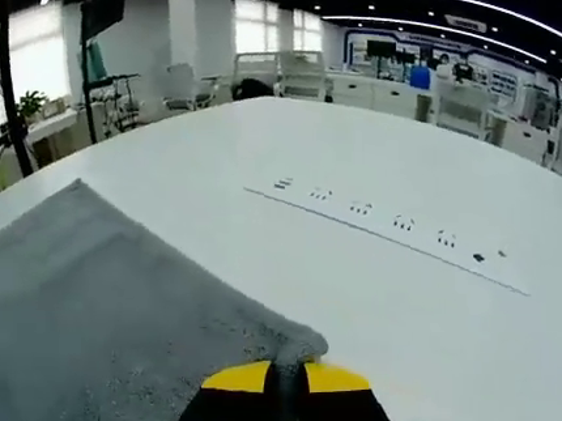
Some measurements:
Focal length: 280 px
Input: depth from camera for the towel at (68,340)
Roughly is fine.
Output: 0.1 metres
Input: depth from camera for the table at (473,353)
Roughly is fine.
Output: 0.1 metres
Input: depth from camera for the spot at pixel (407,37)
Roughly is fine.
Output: 4.9 metres
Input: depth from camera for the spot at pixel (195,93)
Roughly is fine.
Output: 3.1 metres
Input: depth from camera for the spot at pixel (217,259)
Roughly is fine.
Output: 0.2 metres
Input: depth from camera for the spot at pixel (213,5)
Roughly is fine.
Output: 3.3 metres
